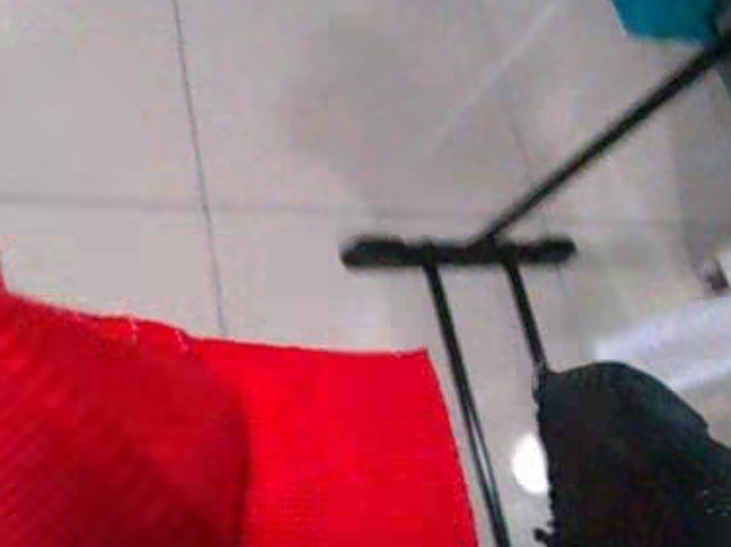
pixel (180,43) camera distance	1046 mm
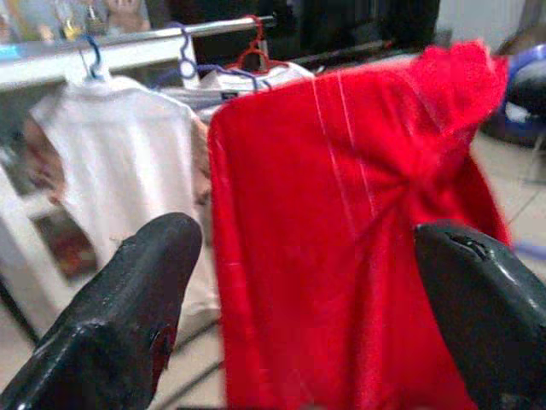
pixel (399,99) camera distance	191 mm
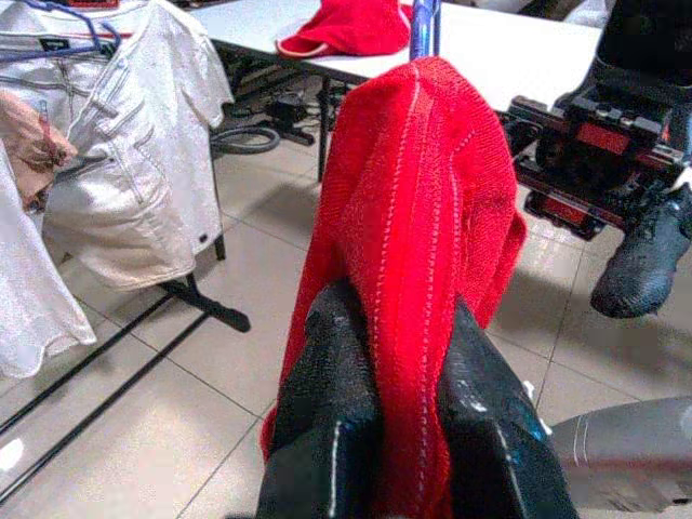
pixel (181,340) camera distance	1133 mm
